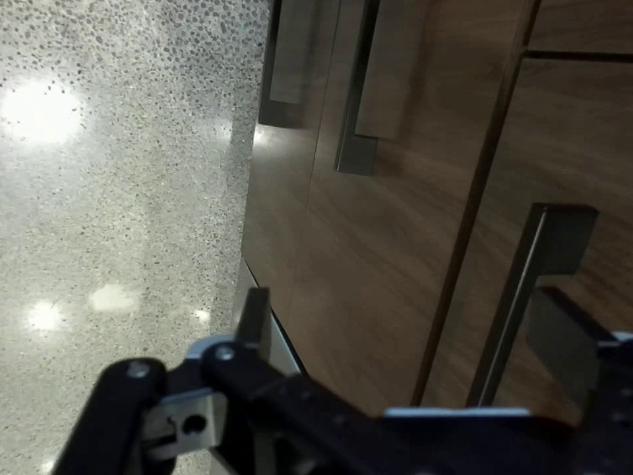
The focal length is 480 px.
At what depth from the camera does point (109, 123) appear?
809mm

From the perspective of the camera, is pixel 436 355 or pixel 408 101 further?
pixel 408 101

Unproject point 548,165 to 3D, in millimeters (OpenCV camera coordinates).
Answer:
(123, -38, 258)

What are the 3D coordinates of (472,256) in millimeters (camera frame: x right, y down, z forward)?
(100, 12, 312)

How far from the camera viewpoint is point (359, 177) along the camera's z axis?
1.514 ft

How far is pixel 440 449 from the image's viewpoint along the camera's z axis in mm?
83

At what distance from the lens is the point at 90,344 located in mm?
941

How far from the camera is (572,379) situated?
13.5 cm

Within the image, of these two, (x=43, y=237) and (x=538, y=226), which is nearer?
(x=538, y=226)

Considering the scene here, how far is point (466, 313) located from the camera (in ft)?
1.033

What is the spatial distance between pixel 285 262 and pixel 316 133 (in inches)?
7.30

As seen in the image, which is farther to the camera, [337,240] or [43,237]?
[43,237]

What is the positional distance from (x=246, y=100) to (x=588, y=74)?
70.8 cm

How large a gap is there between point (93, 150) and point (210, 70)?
240 mm

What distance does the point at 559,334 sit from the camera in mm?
142

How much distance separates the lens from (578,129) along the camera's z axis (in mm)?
243

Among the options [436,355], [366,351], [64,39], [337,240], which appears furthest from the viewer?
[64,39]

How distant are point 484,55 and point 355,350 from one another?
27.7 cm

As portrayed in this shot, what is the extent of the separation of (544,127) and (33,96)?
77.1cm

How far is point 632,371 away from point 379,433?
6.0 cm

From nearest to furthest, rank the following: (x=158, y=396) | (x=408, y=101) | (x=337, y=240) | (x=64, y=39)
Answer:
(x=158, y=396) → (x=408, y=101) → (x=337, y=240) → (x=64, y=39)

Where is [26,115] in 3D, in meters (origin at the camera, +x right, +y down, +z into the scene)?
(-0.460, -0.193, 0.764)

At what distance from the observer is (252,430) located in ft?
0.322
